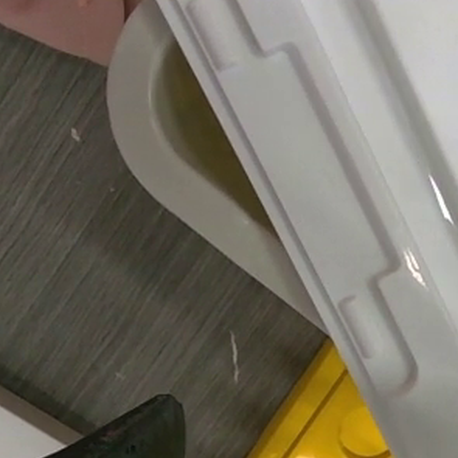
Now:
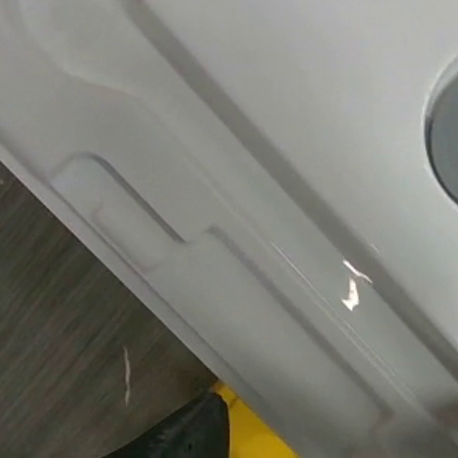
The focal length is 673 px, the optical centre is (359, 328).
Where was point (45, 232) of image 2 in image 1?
[154, 231]
